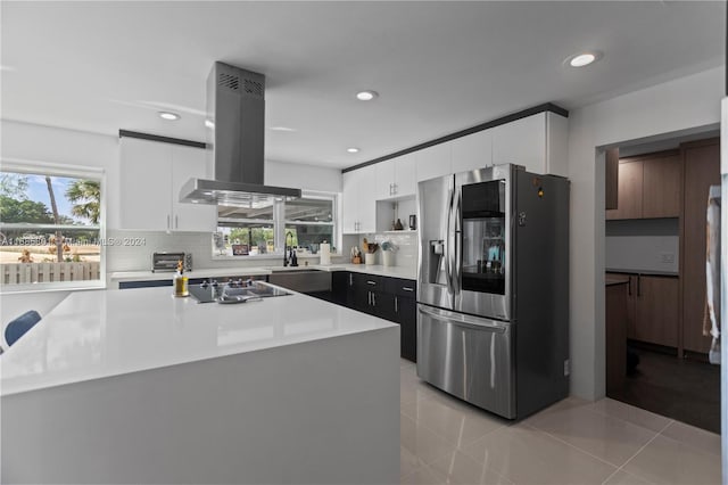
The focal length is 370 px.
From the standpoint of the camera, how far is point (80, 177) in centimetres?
383

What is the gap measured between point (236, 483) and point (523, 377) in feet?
6.82

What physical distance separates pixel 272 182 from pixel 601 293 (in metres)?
3.84

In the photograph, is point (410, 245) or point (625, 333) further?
point (410, 245)

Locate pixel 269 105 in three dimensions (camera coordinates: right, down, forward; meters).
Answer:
(-0.78, -1.12, 2.98)

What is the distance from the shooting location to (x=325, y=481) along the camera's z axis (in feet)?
4.70

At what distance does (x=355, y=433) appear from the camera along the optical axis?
1516 millimetres

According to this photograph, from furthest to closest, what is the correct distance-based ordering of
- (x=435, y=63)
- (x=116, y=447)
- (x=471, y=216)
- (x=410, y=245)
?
(x=410, y=245) > (x=471, y=216) > (x=435, y=63) > (x=116, y=447)

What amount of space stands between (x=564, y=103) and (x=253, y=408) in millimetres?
3010

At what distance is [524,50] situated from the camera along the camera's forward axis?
83.2 inches

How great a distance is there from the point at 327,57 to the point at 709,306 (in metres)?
2.56

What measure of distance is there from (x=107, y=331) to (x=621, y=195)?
5292 mm

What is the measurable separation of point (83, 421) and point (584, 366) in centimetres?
318

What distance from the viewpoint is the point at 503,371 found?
257cm

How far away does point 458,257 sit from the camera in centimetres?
283

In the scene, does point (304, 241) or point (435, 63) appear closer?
point (435, 63)

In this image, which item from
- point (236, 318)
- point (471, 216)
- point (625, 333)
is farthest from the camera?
point (625, 333)

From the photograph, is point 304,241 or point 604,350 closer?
point 604,350

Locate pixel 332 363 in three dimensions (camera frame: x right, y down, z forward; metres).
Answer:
(-0.12, 0.48, 1.45)

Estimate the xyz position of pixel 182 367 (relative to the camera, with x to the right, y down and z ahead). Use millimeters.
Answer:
(-575, 395, 1157)

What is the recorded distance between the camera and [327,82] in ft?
8.41

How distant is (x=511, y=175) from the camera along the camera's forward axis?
8.38 feet

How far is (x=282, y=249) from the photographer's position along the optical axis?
5.05m
